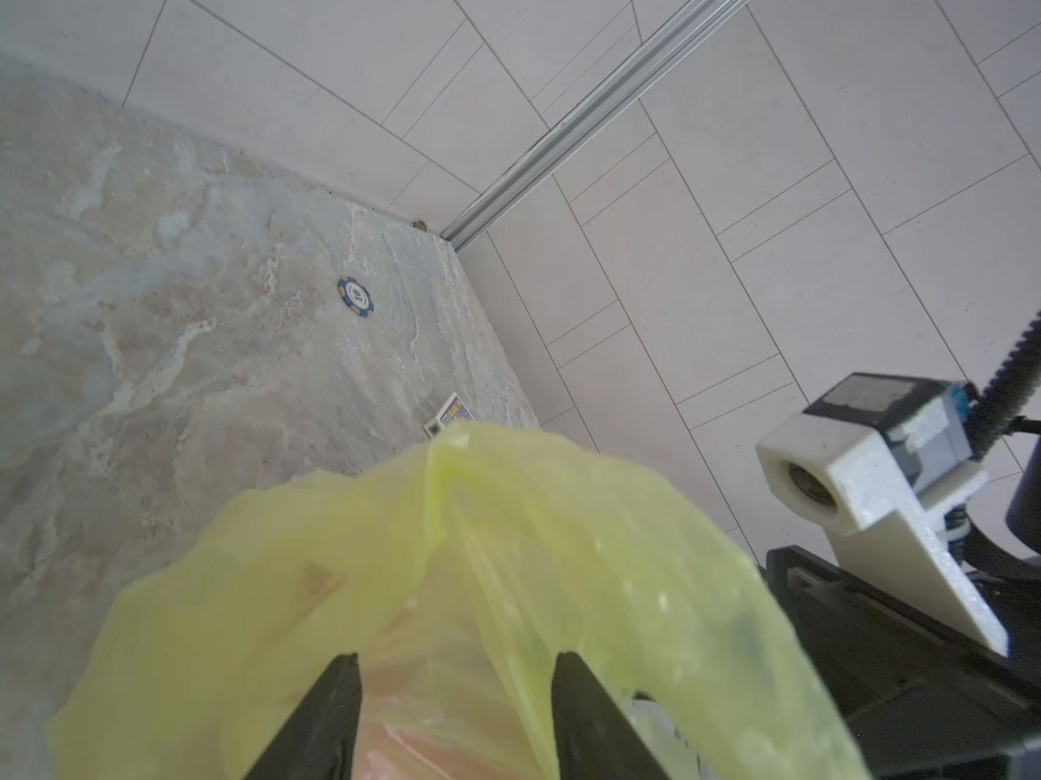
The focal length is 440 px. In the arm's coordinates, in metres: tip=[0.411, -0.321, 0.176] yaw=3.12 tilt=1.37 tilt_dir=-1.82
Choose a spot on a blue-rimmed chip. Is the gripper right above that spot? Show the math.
Blue-rimmed chip: at (356, 298)
Spot straight below the gripper: (157, 766)
Error right in the picture: about 0.017 m
Error up in the picture: about 0.322 m
Picture right, in the arm's axes = (cos(yaw), sin(yaw)) = (cos(3.12), sin(3.12)) = (-1.000, 0.022)
Picture up, in the arm's axes = (-sin(yaw), cos(yaw)) = (-0.022, -1.000)
Move = error right * picture right + error up * picture up = 0.017 * (-1.000, 0.022) + 0.322 * (-0.022, -1.000) = (-0.024, -0.322) m
New position = tip + move = (0.411, -0.321) + (-0.024, -0.322) = (0.387, -0.643) m
Length of the move = sqrt((-0.024)^2 + (-0.322)^2) = 0.323 m
Lined up (within 0.02 m)? 0.323 >= 0.02, so no
